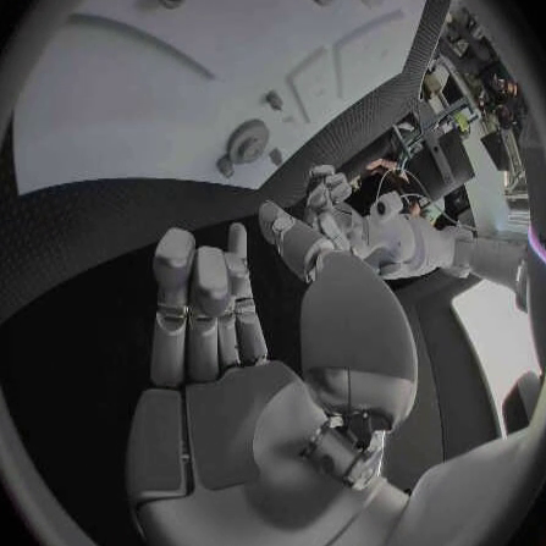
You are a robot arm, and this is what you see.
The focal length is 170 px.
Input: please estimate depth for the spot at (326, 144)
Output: About 35.9 cm
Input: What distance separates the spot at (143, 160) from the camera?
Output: About 11.7 cm
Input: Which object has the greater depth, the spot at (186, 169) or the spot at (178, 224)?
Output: The spot at (178, 224)
